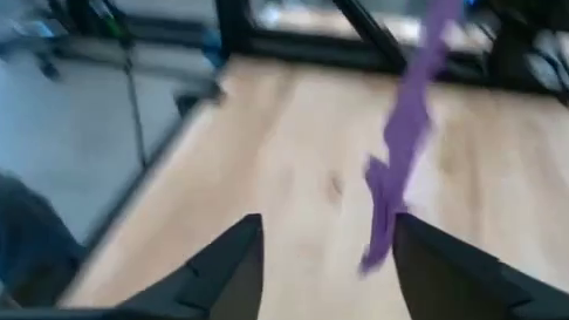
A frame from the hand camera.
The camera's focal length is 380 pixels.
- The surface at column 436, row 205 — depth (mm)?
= 345
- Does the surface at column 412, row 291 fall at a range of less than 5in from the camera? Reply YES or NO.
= YES
